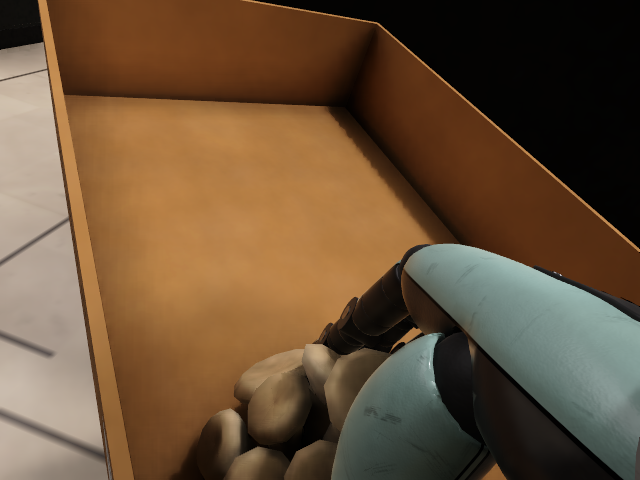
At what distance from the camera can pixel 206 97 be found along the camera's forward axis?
1.303 feet

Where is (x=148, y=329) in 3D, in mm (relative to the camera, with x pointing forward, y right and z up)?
(220, -90, -47)

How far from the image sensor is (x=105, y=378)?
111 millimetres

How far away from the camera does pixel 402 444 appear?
83 millimetres

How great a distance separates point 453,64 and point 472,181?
311mm

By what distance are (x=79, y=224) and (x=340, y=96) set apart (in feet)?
1.226

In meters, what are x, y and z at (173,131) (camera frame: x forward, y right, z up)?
(0.346, -0.120, 0.089)

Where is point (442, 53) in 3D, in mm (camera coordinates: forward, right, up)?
(578, 168, 256)

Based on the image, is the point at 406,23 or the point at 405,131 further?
the point at 406,23

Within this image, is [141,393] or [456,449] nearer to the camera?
[456,449]

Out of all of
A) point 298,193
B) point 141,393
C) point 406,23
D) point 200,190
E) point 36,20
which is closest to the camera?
point 141,393

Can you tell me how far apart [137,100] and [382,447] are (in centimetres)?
36.1

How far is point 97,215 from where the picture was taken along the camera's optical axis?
0.262 m

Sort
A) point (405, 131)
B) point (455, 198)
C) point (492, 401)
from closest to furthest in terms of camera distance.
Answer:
point (492, 401), point (455, 198), point (405, 131)

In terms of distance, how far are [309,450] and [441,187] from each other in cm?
28.9

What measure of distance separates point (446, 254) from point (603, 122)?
598 millimetres

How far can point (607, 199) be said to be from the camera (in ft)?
2.044

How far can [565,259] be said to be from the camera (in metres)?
0.288

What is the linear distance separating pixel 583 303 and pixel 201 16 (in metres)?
0.360

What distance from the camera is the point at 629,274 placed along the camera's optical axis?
25.6cm

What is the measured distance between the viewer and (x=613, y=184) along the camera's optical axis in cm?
61.0

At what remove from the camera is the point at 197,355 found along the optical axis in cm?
21.8

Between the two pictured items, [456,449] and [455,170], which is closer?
[456,449]
